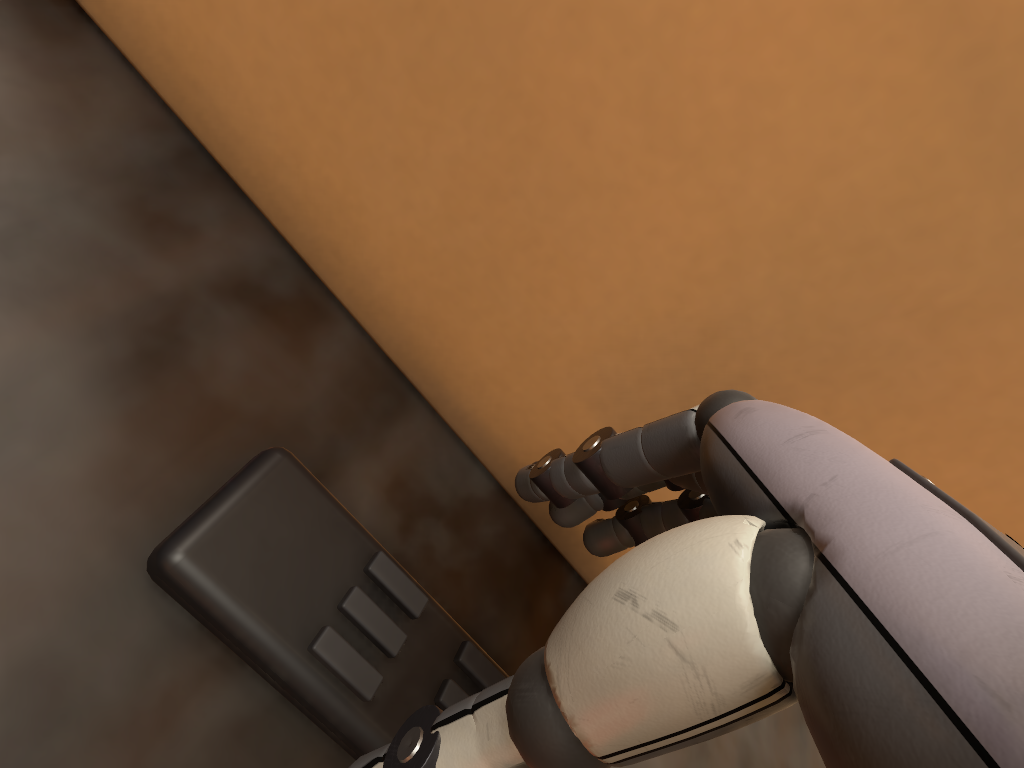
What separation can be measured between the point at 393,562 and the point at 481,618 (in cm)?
6.2

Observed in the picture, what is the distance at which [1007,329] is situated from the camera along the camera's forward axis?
0.525 feet

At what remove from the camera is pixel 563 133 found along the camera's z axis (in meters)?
0.174

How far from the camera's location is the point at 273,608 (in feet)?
0.536

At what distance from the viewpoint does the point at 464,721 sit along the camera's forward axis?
98 mm

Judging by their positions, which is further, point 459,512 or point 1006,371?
point 459,512

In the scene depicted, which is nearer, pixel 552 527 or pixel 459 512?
pixel 459 512

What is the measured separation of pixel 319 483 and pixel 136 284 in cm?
8.6

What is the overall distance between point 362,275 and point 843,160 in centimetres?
16.3

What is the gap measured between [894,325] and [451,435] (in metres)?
0.168

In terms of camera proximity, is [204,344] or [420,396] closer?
[204,344]

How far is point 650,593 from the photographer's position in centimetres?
7.7

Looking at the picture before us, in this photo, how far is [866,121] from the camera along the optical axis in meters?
0.146

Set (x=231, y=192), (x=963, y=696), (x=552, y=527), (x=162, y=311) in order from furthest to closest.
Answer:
(x=552, y=527) → (x=231, y=192) → (x=162, y=311) → (x=963, y=696)

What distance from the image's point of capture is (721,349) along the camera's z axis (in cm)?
19.3

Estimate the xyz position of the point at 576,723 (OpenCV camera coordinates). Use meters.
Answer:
(0.009, 0.046, 0.081)

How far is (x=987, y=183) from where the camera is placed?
5.69 inches

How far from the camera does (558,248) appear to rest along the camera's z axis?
19.5 centimetres

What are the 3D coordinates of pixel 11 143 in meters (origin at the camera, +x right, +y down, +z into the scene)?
(-0.150, -0.072, 0.179)

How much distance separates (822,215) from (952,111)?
0.112ft

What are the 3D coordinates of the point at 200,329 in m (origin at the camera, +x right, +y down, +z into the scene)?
(-0.103, -0.018, 0.199)

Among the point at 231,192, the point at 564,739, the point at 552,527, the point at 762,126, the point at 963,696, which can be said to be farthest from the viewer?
the point at 552,527

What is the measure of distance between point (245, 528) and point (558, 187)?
13.5 cm
